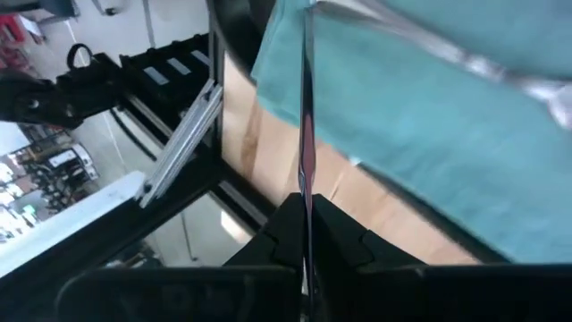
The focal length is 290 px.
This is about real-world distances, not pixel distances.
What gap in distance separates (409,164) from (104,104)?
0.430 m

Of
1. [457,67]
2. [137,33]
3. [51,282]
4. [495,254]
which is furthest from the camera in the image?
[137,33]

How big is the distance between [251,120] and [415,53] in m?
0.163

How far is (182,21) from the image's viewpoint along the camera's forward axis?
1349mm

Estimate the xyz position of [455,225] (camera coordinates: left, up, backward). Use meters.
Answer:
(-0.097, -0.038, -0.165)

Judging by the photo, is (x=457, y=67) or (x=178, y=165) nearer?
(x=457, y=67)

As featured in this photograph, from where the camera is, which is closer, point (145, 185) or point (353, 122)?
point (353, 122)

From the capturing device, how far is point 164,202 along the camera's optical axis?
0.319 meters

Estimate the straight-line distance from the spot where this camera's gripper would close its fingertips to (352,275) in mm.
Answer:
48

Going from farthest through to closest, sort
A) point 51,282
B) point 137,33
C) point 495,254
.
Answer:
point 137,33
point 51,282
point 495,254

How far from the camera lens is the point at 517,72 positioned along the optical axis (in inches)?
4.66

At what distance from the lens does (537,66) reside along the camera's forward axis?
0.114 m

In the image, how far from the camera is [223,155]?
34.4 centimetres

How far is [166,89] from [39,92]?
15.3cm

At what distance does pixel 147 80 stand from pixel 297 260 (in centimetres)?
41.6

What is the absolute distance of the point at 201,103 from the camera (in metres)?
0.288

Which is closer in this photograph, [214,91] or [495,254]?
[495,254]

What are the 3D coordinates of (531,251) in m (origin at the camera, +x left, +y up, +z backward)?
(-0.123, -0.046, -0.144)

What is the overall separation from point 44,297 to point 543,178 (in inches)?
14.06

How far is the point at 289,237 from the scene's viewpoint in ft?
0.233

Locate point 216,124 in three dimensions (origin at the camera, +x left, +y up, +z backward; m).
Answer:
(0.073, 0.038, -0.317)

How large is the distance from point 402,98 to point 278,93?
0.265 ft

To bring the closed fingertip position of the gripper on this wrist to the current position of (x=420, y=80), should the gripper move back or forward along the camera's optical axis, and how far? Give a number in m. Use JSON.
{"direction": "forward", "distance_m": 0.035}

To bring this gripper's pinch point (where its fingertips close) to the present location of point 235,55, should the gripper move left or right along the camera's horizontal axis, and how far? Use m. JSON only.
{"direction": "left", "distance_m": 0.046}

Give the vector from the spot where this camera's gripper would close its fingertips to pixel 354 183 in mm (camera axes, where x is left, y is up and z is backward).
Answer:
(-43, 0, -116)

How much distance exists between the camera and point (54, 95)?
0.376 metres

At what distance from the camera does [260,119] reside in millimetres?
263
